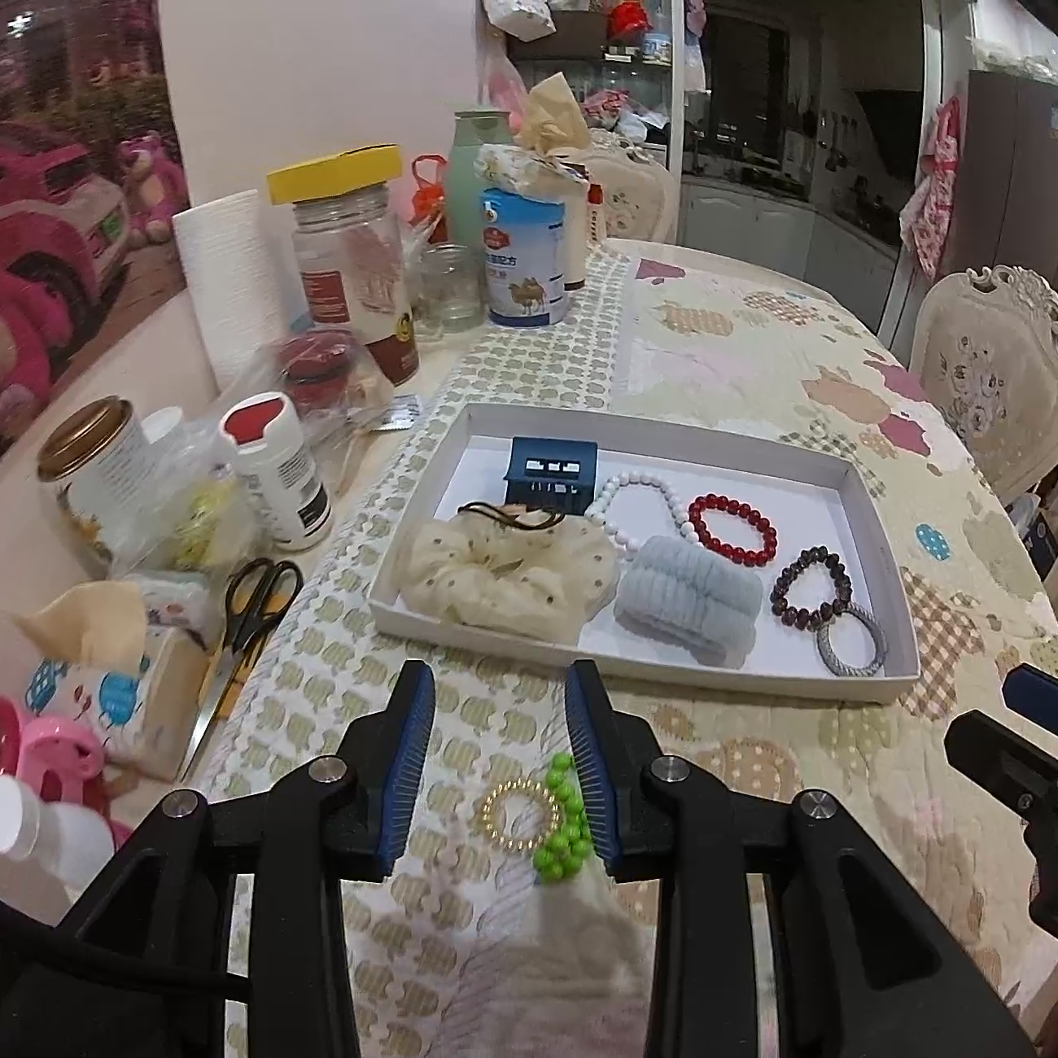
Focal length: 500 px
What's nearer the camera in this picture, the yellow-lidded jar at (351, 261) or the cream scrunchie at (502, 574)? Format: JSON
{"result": "cream scrunchie"}
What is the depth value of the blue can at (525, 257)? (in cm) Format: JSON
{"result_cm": 50.6}
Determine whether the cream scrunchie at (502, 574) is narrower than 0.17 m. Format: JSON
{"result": true}
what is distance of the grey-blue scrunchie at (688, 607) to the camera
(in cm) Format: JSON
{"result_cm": 25.9}
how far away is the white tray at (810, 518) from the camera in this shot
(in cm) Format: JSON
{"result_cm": 34.1}
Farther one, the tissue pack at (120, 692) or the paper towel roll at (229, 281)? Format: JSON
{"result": "paper towel roll"}
